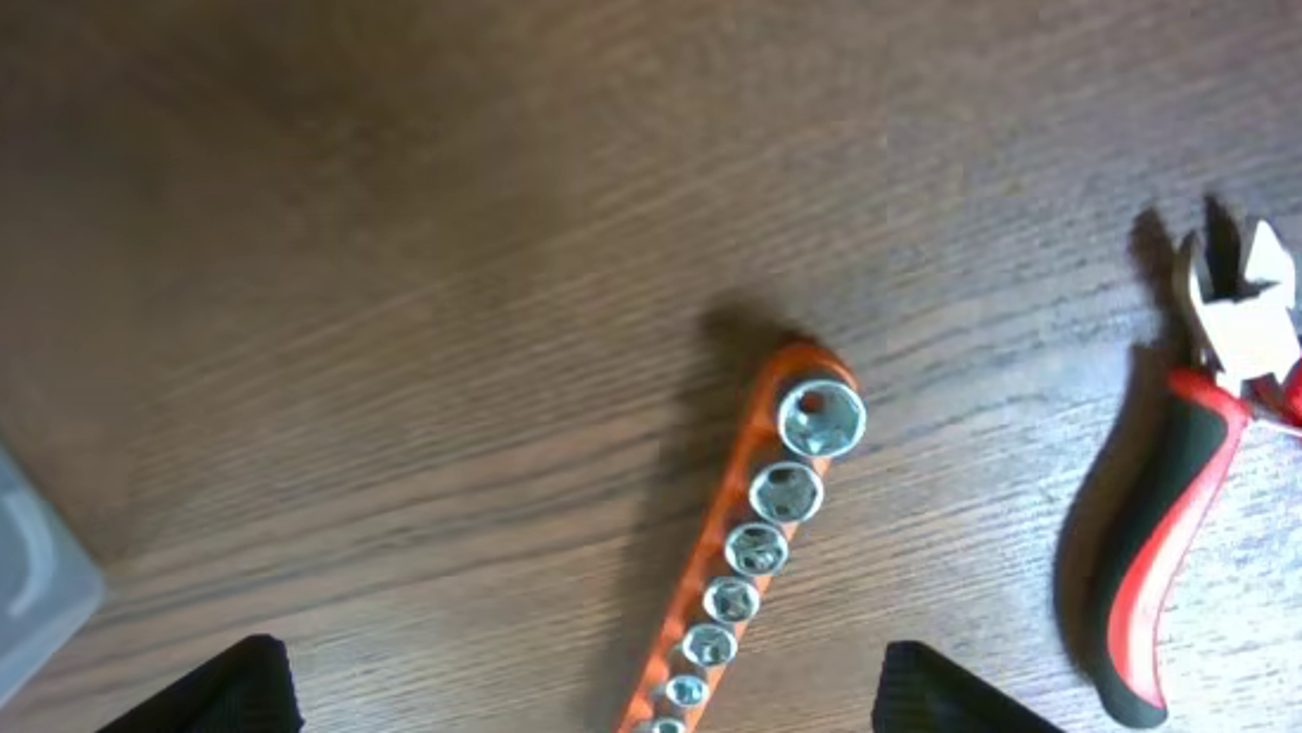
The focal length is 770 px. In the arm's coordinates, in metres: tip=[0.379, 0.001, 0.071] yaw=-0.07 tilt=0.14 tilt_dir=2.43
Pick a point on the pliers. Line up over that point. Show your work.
Pliers: at (1260, 373)
Spot straight below the gripper: (620, 428)
Error right in the image ≈ 0.120 m
Error up in the image ≈ 0.020 m
Image right, in the arm's axes = (cos(yaw), sin(yaw)) = (cos(-0.07), sin(-0.07)) = (0.998, -0.070)
Image up, in the arm's axes = (-sin(yaw), cos(yaw)) = (0.070, 0.998)
Move = error right × image right + error up × image up = 0.120 × (0.998, -0.070) + 0.020 × (0.070, 0.998) = (0.121, 0.012) m
Goal = tip + move = (0.379, 0.001) + (0.121, 0.012) = (0.500, 0.013) m
Length of the move = √(0.121² + 0.012²) = 0.122 m
Already lined up (within 0.02 m)? 0.122 ≥ 0.02, so no
